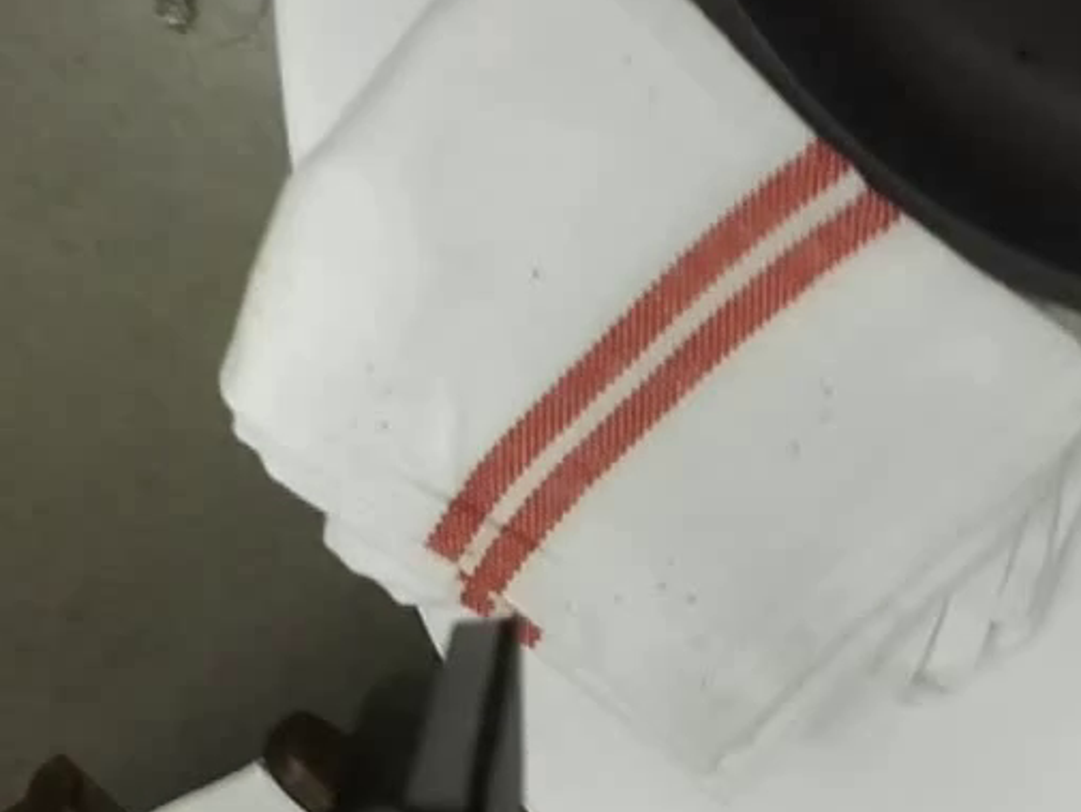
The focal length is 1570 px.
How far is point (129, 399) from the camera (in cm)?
123.8
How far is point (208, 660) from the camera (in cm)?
135.0
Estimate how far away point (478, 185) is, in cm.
35.0
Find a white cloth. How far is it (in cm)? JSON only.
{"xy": [662, 414], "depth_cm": 37.5}
